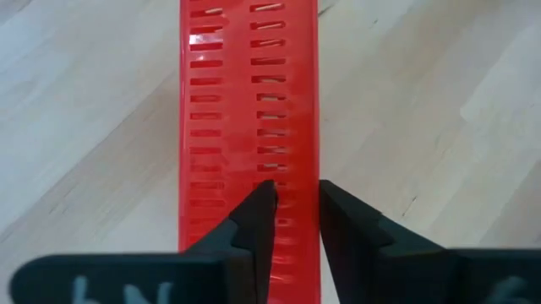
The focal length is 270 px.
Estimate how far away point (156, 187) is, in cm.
18.9
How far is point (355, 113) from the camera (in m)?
0.219
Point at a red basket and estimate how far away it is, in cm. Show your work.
Location: (248, 38)
Edge pixels: (181, 152), (317, 151)
Span in the image = √((317 - 181)² + (152 - 151)²) = 136 px
Real span ≈ 5.6 cm
Depth = focal length × real span / span in the image = 270 × 5.6 / 136 = 11.1 cm
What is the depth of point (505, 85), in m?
0.246
